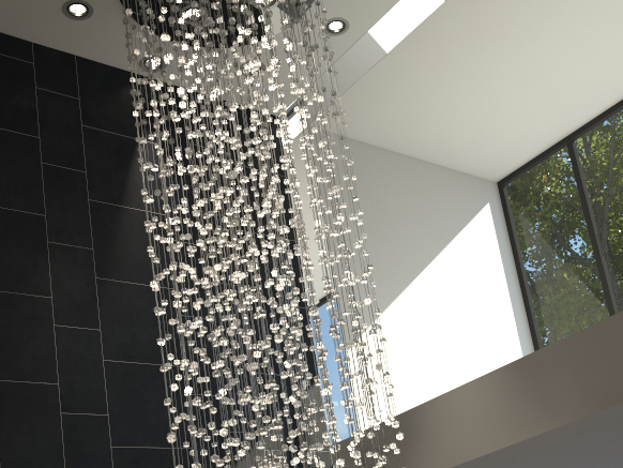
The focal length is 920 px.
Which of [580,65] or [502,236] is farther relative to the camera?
[502,236]

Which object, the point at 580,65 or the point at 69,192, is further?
the point at 580,65

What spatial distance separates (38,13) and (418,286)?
3.52 metres

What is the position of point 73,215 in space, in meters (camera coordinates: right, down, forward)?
(-1.52, -0.10, 6.16)

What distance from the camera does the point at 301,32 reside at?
6322mm

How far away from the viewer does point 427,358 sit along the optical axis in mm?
7536

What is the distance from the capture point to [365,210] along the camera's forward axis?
7876 mm

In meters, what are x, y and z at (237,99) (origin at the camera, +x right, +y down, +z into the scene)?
(-0.56, -1.01, 7.46)

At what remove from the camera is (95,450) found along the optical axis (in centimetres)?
548

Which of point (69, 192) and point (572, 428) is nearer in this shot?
point (572, 428)

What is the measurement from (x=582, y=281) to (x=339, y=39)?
3.08 m

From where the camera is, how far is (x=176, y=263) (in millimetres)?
5260

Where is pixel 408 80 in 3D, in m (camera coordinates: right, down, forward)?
(0.77, -1.18, 7.54)

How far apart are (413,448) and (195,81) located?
2.87 meters

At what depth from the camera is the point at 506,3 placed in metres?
6.87

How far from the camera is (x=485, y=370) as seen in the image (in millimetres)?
7904

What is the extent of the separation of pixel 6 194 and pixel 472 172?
4.58 meters

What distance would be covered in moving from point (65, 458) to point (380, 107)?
3.93m

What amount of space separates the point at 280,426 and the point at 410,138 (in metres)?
4.41

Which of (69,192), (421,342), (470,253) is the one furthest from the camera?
(470,253)

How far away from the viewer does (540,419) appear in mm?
5406

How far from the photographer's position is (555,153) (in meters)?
8.73

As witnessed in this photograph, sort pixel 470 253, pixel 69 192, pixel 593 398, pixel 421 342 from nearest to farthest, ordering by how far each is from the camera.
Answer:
pixel 593 398
pixel 69 192
pixel 421 342
pixel 470 253
